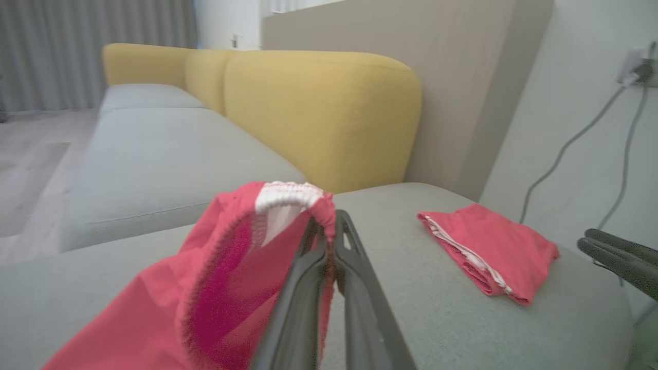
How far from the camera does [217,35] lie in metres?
2.345

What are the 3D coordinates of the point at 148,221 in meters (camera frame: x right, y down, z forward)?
(-0.359, 0.049, 0.490)

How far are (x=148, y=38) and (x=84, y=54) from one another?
66.0 centimetres

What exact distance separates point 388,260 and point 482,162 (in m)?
0.648

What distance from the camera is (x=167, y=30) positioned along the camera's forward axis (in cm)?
283.8

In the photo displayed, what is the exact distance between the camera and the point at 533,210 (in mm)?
789

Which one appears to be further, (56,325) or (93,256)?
(93,256)

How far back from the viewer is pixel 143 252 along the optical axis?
0.335 metres

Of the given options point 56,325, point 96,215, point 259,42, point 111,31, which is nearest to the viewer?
point 56,325

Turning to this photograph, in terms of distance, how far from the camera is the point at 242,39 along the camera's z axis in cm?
188.0

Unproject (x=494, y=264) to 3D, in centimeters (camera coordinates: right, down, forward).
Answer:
(24.5, 10.1, 36.8)

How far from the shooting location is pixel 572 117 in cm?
67.3

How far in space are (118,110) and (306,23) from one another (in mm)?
1005

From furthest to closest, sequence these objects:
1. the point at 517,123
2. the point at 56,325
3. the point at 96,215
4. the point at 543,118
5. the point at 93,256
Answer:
1. the point at 517,123
2. the point at 543,118
3. the point at 96,215
4. the point at 93,256
5. the point at 56,325

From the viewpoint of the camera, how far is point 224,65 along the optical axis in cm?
143.7

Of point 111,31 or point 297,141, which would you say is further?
point 111,31

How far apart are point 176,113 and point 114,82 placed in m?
1.664

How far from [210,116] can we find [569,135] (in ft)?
4.580

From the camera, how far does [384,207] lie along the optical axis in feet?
1.719

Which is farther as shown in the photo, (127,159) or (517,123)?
(517,123)

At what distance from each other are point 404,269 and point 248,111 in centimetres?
106.2

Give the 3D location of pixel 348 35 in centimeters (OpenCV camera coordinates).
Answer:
(7.8, -64.9, 99.7)

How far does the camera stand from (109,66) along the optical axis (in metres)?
2.102
